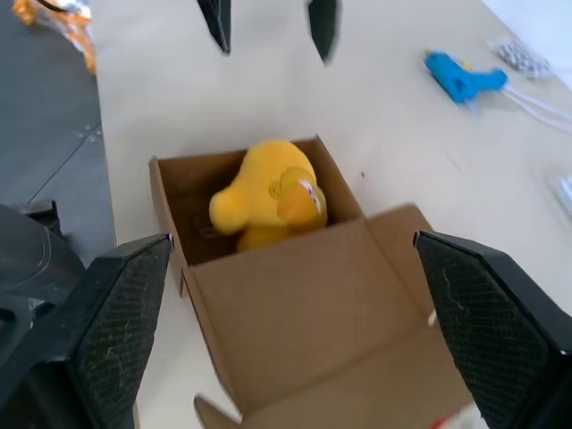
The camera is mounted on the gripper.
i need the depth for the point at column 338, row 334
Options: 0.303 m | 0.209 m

0.209 m

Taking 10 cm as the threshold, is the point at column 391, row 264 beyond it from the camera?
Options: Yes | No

Yes

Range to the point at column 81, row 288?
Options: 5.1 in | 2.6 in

2.6 in

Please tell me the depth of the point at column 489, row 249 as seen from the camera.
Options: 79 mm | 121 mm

79 mm

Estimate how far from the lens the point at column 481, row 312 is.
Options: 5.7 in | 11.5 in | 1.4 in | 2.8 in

2.8 in

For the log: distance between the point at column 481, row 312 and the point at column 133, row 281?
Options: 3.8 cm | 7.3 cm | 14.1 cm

7.3 cm

